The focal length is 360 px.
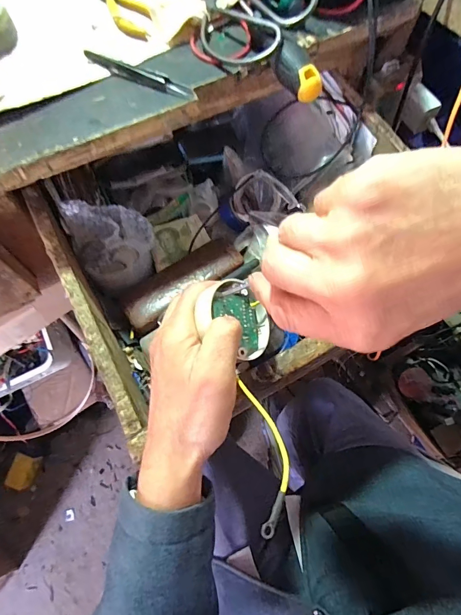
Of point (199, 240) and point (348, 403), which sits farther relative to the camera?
point (348, 403)

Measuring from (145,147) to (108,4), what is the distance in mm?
136

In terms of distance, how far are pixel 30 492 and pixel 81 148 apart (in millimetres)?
944

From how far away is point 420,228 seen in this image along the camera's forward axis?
0.486ft

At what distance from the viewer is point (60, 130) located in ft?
0.976

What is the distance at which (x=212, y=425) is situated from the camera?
0.229 metres

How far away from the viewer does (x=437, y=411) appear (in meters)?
0.738

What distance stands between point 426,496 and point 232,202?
420mm

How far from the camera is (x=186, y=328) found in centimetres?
25.9

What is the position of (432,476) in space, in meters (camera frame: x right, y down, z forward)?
(0.251, 0.210, 0.451)

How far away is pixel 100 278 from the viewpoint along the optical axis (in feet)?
1.340

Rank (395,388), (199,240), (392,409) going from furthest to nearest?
(392,409) > (395,388) > (199,240)

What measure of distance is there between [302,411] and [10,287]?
44.7 cm

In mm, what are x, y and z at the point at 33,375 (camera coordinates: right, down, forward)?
(-415, 144, 765)

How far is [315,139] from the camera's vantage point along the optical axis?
1.473 ft

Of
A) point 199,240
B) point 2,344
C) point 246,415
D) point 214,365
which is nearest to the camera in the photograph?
point 214,365

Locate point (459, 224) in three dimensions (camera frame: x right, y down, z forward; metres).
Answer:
(0.092, -0.033, 0.146)

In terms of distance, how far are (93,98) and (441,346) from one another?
805 millimetres

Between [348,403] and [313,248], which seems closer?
[313,248]

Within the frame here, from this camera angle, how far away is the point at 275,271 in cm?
18.8

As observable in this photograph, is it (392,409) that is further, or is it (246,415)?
(246,415)

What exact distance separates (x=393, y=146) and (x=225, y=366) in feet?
1.108

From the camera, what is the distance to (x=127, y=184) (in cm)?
42.3
